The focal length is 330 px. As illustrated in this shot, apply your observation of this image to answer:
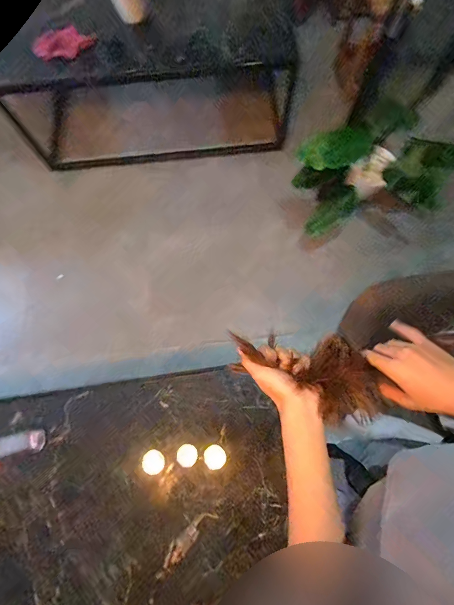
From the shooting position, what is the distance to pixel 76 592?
0.817 meters

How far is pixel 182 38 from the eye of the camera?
136.8 cm

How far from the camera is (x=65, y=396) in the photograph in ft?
3.260

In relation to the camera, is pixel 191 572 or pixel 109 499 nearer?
pixel 191 572

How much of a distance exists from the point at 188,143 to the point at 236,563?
176.2cm

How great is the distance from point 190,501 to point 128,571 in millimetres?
242

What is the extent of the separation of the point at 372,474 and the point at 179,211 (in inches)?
60.40

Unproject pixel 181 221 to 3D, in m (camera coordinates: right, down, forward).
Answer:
(-0.240, -0.431, 1.748)

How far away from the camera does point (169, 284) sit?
1.758m

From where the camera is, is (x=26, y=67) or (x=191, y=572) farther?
(x=26, y=67)

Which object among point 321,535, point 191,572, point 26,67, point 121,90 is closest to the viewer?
point 321,535

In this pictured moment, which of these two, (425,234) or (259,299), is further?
(259,299)

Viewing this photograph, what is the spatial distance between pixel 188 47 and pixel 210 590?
188.9cm

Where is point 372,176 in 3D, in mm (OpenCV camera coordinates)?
(627, -543, 1421)

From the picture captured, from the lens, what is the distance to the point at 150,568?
898 millimetres

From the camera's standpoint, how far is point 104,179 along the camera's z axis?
180.0cm

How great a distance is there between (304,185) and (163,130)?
2.563 feet

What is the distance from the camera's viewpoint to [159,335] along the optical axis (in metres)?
1.735

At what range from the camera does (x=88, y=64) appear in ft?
4.716

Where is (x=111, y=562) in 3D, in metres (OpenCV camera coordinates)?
(-0.308, 0.692, 0.879)

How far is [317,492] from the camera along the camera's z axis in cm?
40.8

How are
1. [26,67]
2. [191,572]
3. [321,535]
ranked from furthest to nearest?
[26,67] → [191,572] → [321,535]

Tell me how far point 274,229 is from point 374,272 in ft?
1.779
